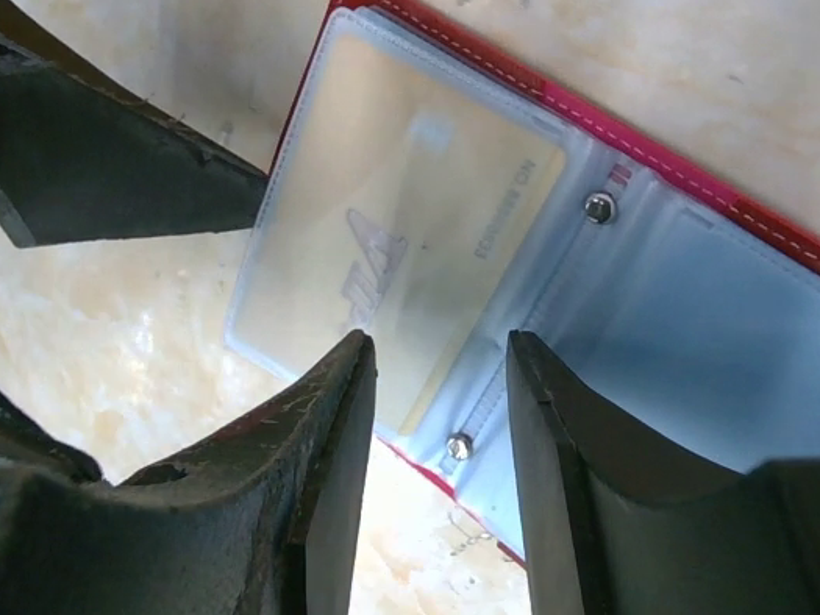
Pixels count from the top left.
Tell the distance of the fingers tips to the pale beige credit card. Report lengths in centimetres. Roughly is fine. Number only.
4
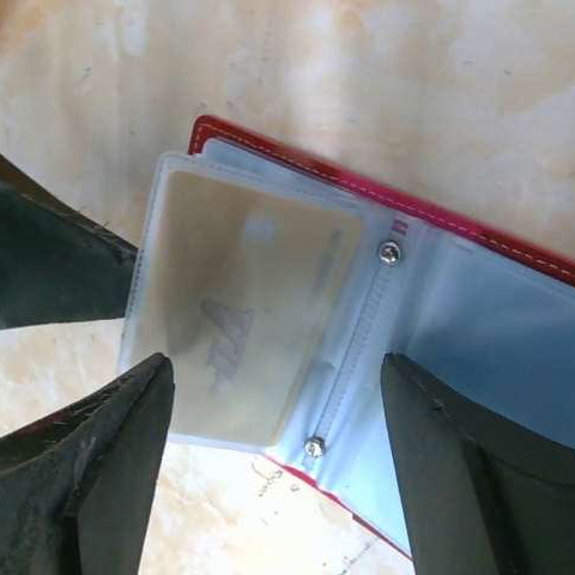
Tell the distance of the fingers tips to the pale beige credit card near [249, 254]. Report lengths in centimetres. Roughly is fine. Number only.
3
